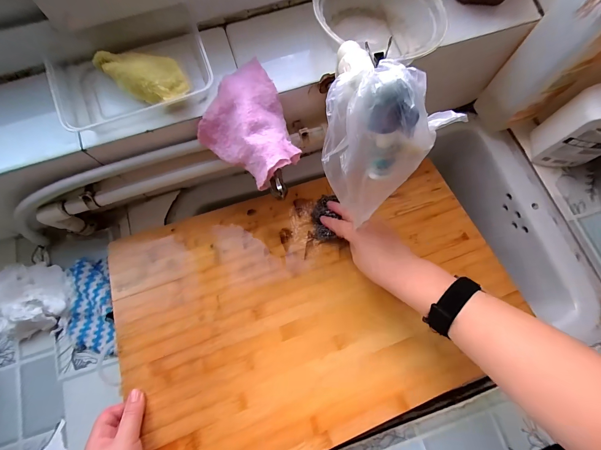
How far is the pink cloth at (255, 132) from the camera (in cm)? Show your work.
Opposite edges: (222, 79), (296, 163)
Actual span ≈ 13.4 cm
Span in pixels = √((296 − 222)² + (163 − 79)²) = 112 px
Focal length ≈ 290 px
Depth = focal length × actual span ÷ span in pixels = 290 × 13.4 ÷ 112 = 34.7 cm
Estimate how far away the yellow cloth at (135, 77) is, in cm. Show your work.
Opposite edges: (94, 65), (188, 78)
Actual span ≈ 11.0 cm
Span in pixels = √((188 − 94)² + (78 − 65)²) = 95 px
Depth = focal length × actual span ÷ span in pixels = 290 × 11.0 ÷ 95 = 33.6 cm
